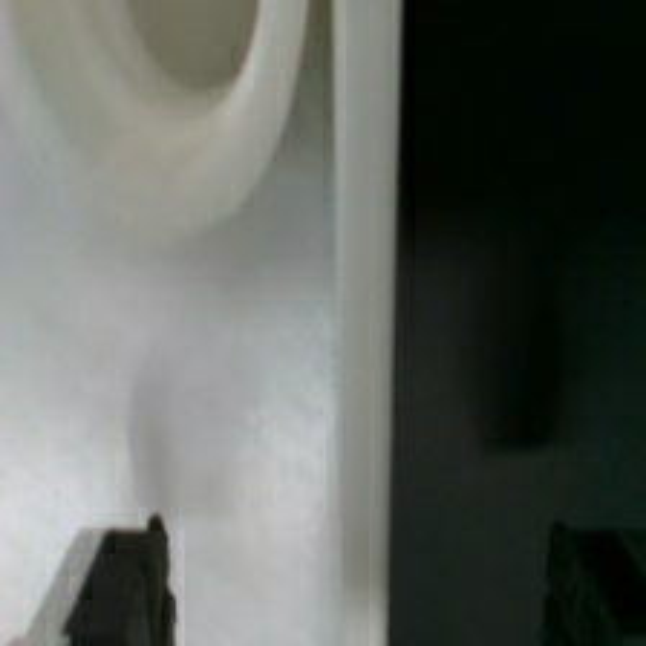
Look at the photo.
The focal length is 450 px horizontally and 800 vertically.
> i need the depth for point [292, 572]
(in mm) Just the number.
121
